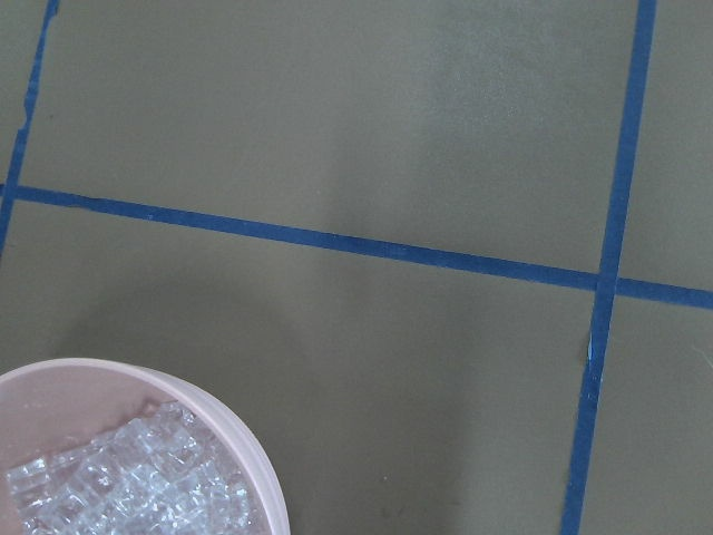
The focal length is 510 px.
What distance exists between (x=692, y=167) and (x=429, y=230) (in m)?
0.153

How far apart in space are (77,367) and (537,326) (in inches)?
9.65

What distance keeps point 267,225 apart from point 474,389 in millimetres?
164

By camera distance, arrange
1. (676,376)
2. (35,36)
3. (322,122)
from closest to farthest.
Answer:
(676,376)
(322,122)
(35,36)

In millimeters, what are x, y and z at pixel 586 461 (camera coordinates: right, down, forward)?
(129, 111, 290)

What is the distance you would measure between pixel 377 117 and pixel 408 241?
82mm

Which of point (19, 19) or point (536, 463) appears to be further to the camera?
point (19, 19)

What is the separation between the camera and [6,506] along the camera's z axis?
0.298 m

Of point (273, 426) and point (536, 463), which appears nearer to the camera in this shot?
point (536, 463)

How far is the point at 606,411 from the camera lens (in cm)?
29.1

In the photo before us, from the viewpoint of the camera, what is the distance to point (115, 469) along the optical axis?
0.286 meters

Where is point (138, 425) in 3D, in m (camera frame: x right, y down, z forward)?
(-0.127, 0.092, 0.299)

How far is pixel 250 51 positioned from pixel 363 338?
206 mm

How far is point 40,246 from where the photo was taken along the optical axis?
36.1 cm

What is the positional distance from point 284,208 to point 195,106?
0.318 feet

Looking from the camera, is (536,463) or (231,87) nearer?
(536,463)

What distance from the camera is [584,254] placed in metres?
0.300

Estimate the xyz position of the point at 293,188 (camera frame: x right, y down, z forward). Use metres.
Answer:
(-0.042, -0.050, 0.333)

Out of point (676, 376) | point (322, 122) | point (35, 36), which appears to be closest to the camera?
point (676, 376)

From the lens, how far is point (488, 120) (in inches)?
12.46

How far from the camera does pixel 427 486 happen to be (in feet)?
0.995

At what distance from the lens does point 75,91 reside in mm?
367

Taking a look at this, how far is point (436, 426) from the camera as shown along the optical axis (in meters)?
0.306
